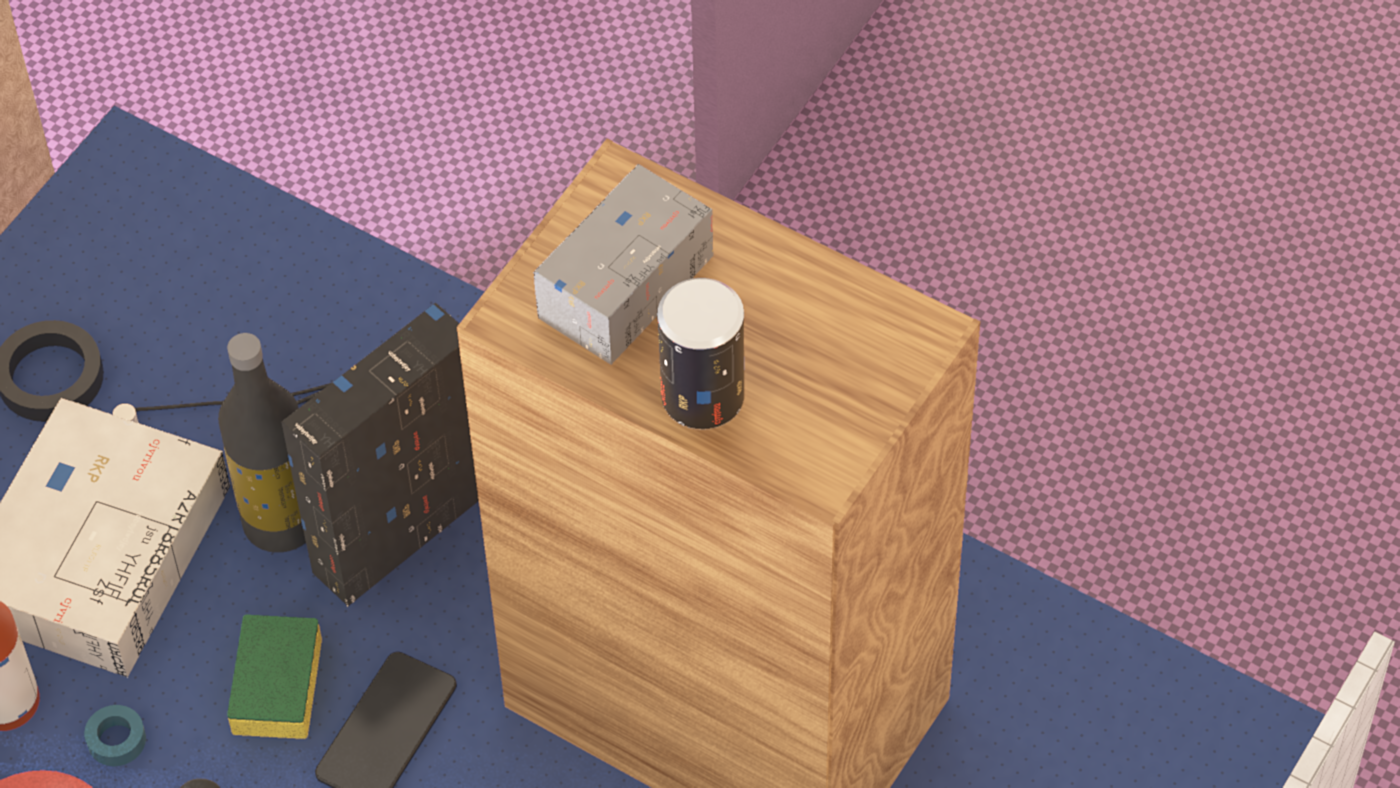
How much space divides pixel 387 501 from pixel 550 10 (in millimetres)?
1694

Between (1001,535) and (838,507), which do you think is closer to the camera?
(838,507)

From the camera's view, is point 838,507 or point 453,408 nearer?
point 838,507

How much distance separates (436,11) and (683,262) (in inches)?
85.15

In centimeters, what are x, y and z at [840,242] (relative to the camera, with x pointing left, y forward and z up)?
(-18.4, 482.0, 19.8)

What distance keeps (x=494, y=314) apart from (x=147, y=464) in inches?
28.00

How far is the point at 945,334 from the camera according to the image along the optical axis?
2952 mm

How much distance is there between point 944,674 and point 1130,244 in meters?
1.502

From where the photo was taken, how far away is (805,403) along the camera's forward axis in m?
2.918

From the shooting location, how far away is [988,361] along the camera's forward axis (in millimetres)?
4713

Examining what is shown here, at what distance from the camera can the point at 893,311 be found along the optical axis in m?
2.965

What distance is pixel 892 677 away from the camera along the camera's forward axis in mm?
3242

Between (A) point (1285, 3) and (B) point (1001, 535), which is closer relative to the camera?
(B) point (1001, 535)

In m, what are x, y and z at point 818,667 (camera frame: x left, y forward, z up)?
(-0.098, 3.053, -0.227)

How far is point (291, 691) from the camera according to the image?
3455 millimetres

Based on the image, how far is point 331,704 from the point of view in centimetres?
348.9

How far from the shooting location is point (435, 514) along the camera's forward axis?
356.0 centimetres
